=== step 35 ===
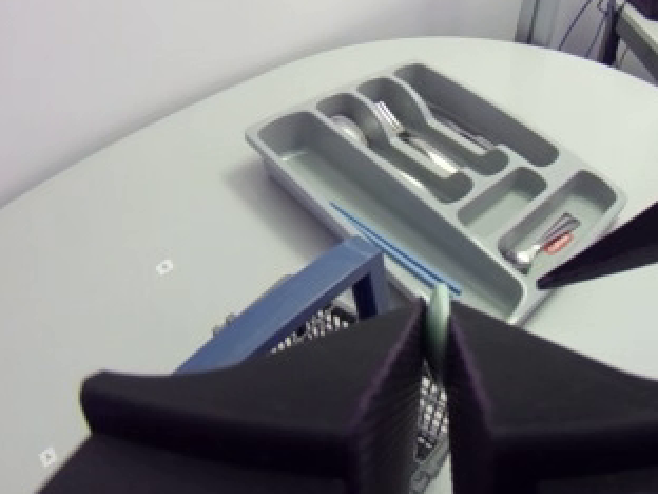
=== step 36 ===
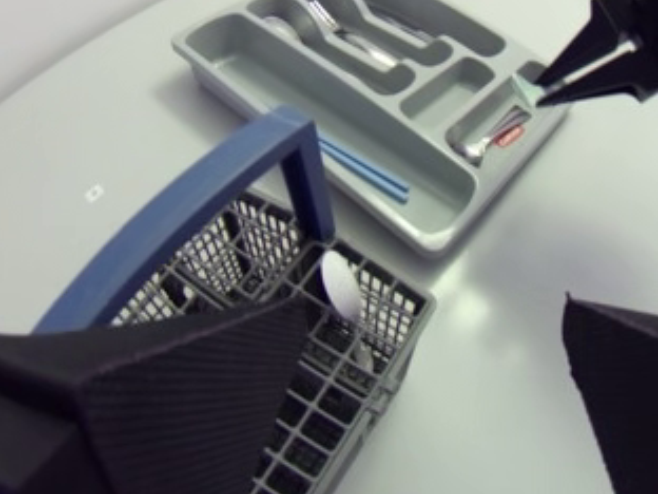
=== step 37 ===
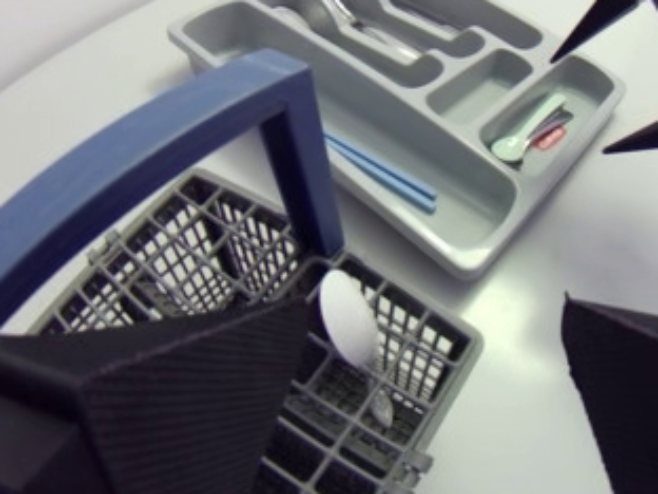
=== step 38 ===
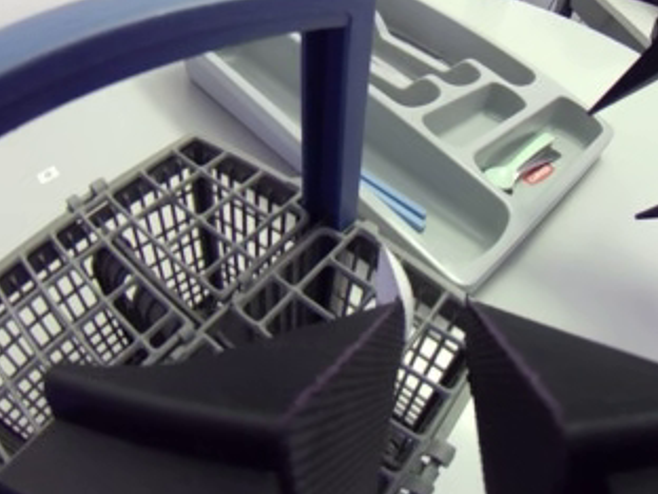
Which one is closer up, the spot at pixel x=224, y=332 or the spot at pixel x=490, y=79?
the spot at pixel x=224, y=332
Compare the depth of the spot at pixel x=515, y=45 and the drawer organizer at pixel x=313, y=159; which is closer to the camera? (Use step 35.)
the drawer organizer at pixel x=313, y=159
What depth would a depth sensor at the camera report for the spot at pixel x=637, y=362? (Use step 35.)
~368 millimetres
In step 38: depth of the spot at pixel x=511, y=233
~295 millimetres
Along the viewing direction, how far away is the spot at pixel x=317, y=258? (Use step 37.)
~182 millimetres
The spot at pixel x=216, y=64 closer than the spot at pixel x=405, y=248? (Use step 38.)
no
